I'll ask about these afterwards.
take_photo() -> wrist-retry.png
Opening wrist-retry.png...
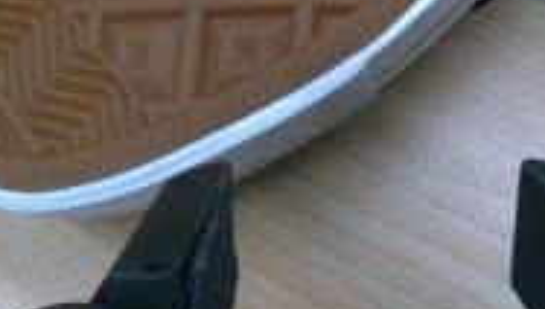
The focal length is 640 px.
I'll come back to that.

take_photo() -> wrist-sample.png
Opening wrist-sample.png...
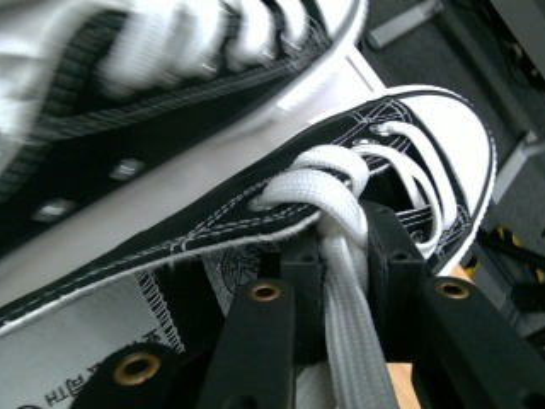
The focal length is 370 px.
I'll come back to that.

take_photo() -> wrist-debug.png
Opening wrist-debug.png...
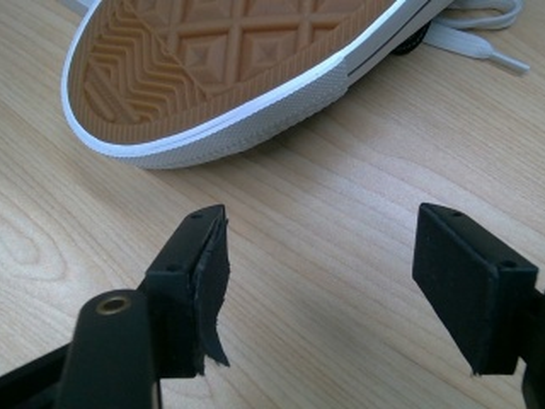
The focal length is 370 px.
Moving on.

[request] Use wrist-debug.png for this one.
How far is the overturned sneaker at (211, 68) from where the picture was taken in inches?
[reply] 5.0 in
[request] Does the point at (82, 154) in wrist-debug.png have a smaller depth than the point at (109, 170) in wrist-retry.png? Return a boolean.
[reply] False
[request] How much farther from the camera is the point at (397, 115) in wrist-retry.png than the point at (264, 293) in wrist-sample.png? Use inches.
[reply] 4.4 in
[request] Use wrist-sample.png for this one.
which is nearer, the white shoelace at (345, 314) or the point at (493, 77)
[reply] The white shoelace at (345, 314)
